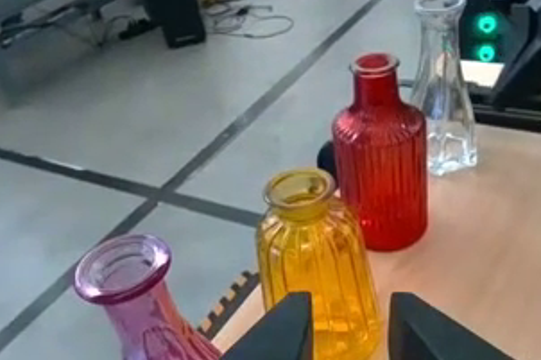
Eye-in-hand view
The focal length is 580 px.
### Is the red vase at <378, 126> a place that the pink vase at <119, 274> reaches by moving closer to the camera or farther from the camera?
farther

### Which horizontal direction in the frame leads the pink vase at <119, 274> to the amber-yellow vase at <310, 246>?
right

### From what you can see, is the red vase at <378, 126> too wide to fit between fingers opened to 2 cm? (yes/no)
yes

